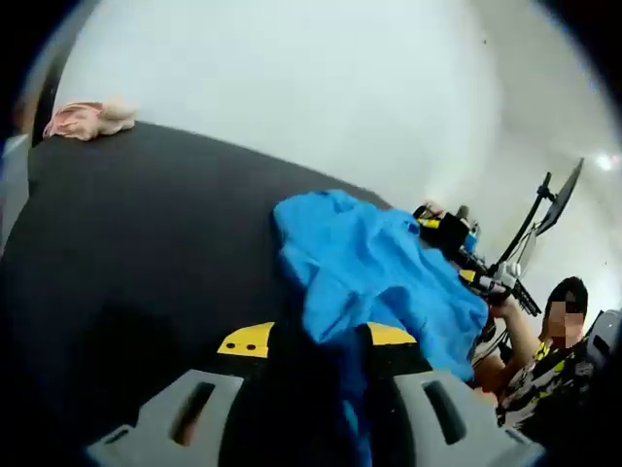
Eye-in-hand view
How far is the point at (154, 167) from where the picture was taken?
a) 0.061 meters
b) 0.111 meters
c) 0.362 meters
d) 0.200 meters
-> d
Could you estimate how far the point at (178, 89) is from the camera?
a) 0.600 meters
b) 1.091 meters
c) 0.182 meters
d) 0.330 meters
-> d
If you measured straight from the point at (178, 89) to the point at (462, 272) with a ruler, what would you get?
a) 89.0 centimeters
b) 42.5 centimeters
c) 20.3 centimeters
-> a
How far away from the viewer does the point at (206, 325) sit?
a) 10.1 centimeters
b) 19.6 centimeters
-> a
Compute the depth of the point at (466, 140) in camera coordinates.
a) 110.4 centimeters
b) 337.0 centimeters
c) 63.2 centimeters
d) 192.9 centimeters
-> a
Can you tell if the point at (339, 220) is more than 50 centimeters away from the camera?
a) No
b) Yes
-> a
